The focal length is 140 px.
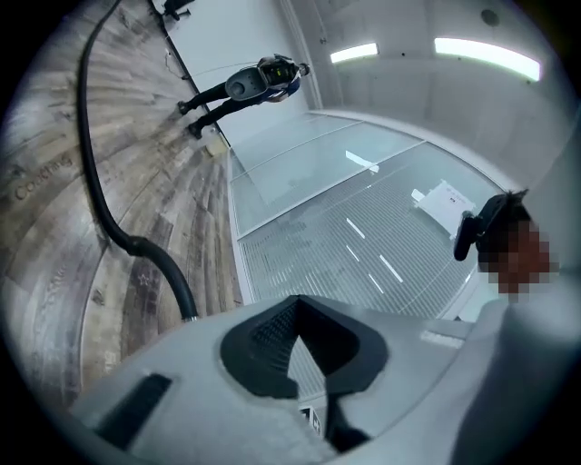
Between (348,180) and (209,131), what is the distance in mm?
2521

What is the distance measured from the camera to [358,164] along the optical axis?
45.31 inches

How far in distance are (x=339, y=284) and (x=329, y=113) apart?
345.8cm

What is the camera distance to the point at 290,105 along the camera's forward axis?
2959 millimetres

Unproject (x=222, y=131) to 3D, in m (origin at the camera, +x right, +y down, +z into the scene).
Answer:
(-1.856, -2.618, 2.816)

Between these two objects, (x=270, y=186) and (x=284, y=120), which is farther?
(x=284, y=120)

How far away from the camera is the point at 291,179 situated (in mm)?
1300

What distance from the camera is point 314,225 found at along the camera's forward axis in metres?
0.91

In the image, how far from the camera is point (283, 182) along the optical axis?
1316mm

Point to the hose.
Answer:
(100,200)

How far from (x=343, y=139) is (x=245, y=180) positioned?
4.538 feet

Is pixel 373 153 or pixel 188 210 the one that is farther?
pixel 373 153

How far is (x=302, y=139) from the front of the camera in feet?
6.22

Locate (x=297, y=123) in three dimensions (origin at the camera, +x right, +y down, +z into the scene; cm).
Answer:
(5.3, -253.2, 266.7)

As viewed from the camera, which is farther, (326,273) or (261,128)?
(261,128)

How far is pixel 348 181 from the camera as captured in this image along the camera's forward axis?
106.5 centimetres

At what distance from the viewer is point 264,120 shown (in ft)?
9.88

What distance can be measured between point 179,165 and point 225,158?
190.7cm
